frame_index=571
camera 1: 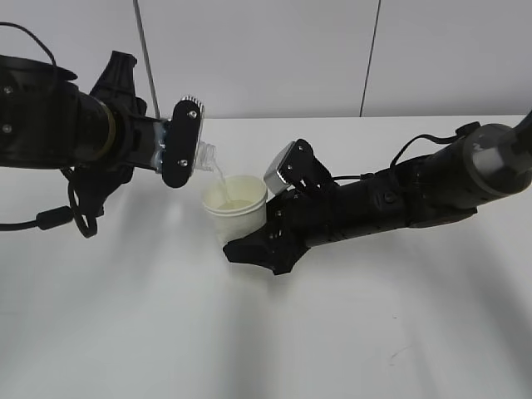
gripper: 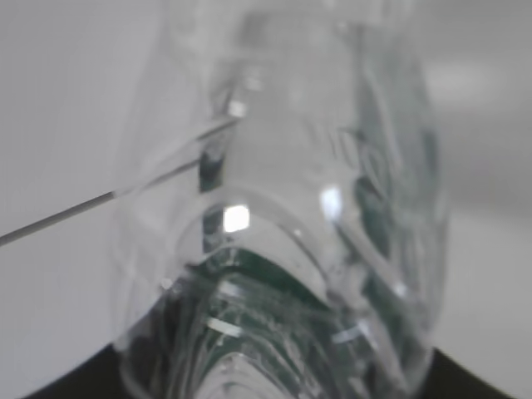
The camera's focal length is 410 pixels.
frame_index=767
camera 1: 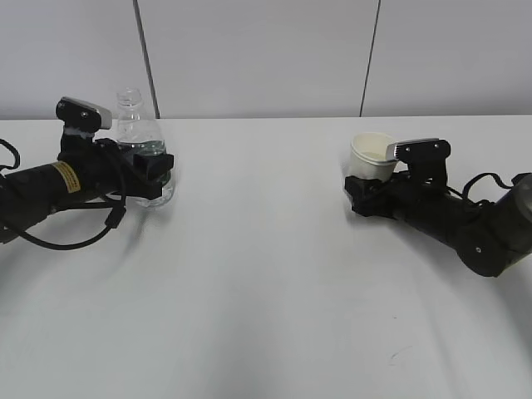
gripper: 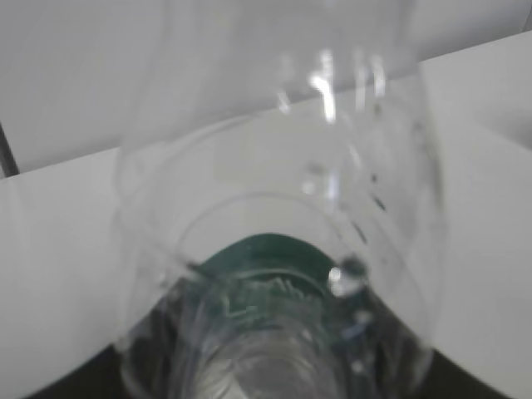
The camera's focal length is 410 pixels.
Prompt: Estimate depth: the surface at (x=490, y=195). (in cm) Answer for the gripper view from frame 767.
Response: Maybe 28 centimeters.

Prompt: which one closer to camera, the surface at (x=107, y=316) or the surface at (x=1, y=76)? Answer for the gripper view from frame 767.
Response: The surface at (x=107, y=316) is the nearer one.

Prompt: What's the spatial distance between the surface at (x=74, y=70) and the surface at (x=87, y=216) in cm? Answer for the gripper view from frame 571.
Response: It comes to 13 centimeters.

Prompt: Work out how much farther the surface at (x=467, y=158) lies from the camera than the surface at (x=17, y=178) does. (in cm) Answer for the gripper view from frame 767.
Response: 5 centimeters.

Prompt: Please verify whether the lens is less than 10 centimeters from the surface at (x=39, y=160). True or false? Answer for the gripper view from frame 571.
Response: false

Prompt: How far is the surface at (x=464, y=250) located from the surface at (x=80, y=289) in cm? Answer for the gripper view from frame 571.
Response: Around 33 centimeters, point to point.

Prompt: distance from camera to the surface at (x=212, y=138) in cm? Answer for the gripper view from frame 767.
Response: The depth is 32 centimeters.

